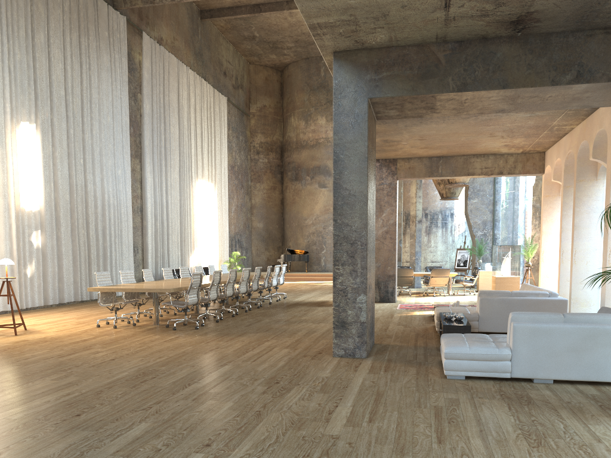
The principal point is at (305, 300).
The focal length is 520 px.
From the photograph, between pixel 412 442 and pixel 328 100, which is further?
pixel 328 100

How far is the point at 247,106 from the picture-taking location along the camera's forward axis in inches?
1111

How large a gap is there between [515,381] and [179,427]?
11.4 ft

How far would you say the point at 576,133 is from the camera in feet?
34.3

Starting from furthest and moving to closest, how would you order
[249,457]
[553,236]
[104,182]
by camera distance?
[104,182] > [553,236] > [249,457]

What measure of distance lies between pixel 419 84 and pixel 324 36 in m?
1.27

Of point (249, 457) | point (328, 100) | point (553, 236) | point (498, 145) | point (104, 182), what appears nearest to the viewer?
point (249, 457)

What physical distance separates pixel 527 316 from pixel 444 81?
2.97 metres

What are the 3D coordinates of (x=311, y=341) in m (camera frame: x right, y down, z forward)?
(0.09, 0.64, 8.08)

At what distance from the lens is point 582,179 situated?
10416 mm

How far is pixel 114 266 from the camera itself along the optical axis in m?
16.0

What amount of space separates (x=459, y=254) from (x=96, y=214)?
15.0 metres

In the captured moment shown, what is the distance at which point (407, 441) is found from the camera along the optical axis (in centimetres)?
379

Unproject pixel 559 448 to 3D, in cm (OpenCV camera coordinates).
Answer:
(176, 103, 364)

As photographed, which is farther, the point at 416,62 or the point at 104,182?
the point at 104,182

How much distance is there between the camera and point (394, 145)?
12257 millimetres

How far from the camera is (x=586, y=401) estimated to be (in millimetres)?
4787

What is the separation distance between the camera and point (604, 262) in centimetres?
876

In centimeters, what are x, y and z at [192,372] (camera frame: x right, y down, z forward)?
(-129, 83, 600)

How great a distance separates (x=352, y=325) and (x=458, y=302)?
450 cm

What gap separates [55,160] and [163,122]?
243 inches

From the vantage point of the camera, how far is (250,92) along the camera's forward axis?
2850 cm

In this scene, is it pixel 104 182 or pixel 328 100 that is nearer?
pixel 104 182
